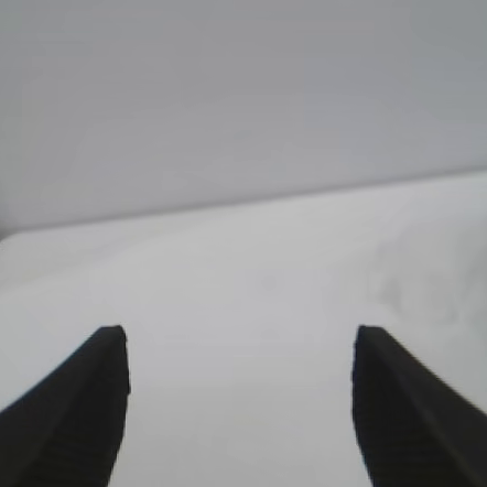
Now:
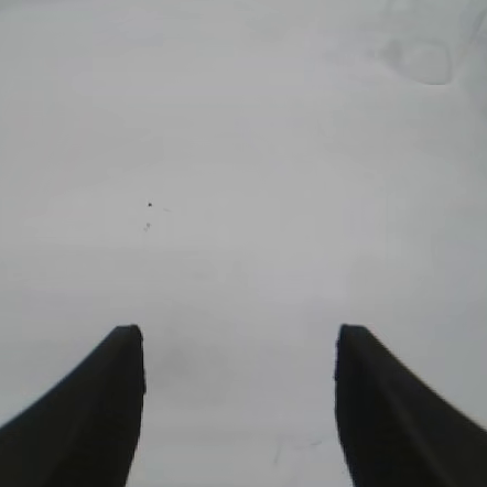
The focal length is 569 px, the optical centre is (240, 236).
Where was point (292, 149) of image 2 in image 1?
[316, 412]
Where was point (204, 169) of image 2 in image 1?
[226, 451]
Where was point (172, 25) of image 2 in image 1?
[177, 281]
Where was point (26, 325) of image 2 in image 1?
out of view
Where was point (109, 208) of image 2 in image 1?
out of view
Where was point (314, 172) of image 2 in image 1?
[344, 440]
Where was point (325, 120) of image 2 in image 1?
[344, 372]
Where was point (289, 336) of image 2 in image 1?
out of view
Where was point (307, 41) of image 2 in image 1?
[311, 280]
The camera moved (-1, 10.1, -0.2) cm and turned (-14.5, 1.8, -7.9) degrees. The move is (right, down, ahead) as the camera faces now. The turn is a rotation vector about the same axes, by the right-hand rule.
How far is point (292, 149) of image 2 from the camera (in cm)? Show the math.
Same point in image 1: (316, 412)
Lens distortion: small
Corrected for the turn = (316, 412) rotated by (14.5, -1.8, 7.9) degrees = (281, 270)
Disparity in y = 270 - 149 = 121 px
Pixels from centre = 270 - 236 = 34 px
Depth = (focal length × move down - pixels from centre × move ahead) / disparity = (569 × 10.1 - 34 × (-0.2)) / 121 = (5746.9 - (-6.8)) / 121 = 5753.7 / 121 = 47.6 cm
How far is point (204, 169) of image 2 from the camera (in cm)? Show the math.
Same point in image 1: (226, 451)
Lens distortion: small
Corrected for the turn = (226, 451) rotated by (14.5, -1.8, 7.9) degrees = (191, 294)
Disparity in y = 294 - 169 = 125 px
Pixels from centre = 294 - 236 = 58 px
Depth = (focal length × move down - pixels from centre × move ahead) / disparity = (569 × 10.1 - 58 × (-0.2)) / 125 = (5746.9 - (-11.6)) / 125 = 5758.5 / 125 = 46.1 cm
